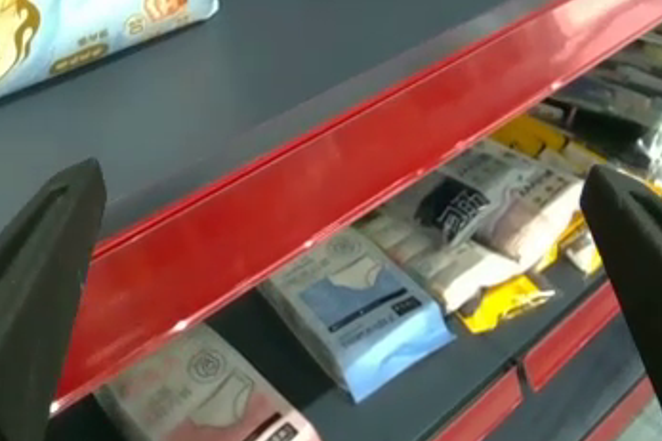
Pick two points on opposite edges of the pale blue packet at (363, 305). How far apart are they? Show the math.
Physical size ≈ 12.4 cm
Endpoints: (309, 349), (405, 273)
Size in the image = sqrt((405 - 309)^2 + (349 - 273)^2) = 122 px
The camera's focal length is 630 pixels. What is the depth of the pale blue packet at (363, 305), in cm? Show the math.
Depth = focal length * physical size / size in the image = 630 * 12.4 / 122 = 64.0 cm
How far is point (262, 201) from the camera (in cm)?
22.0
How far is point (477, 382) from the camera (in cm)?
60.4
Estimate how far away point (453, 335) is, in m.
0.629
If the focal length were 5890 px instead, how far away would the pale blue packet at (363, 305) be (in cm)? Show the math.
Depth = focal length * physical size / size in the image = 5890 * 12.4 / 122 = 598.7 cm
